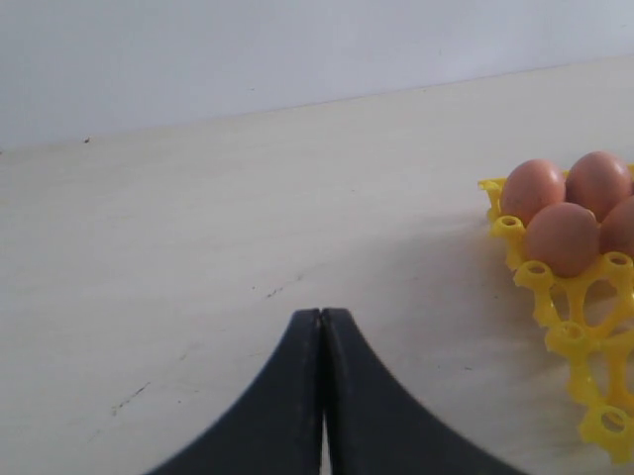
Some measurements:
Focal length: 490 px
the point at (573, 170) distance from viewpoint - 35.0 cm
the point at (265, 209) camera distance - 46.2 cm
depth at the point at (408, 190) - 46.0 cm
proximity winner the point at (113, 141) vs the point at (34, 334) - the point at (34, 334)
